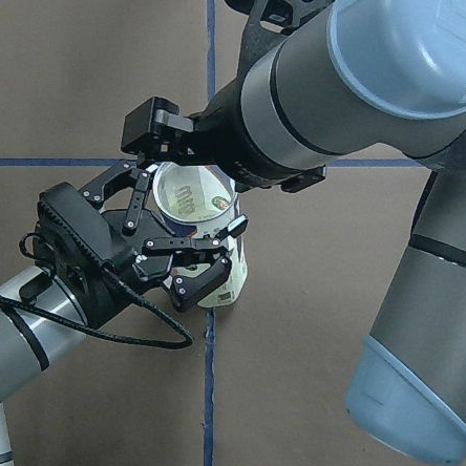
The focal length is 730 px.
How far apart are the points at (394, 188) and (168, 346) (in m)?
0.333
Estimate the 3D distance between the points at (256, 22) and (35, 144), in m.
0.513
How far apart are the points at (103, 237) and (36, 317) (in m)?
0.086
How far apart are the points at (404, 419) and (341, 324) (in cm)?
44.6
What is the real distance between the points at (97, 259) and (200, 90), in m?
0.459
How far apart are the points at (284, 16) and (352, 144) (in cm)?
12.5
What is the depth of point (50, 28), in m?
0.969
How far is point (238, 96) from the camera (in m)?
0.455
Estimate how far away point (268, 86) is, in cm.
40.7
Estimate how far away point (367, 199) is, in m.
0.886
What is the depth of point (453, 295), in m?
0.376
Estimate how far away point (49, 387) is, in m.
0.800
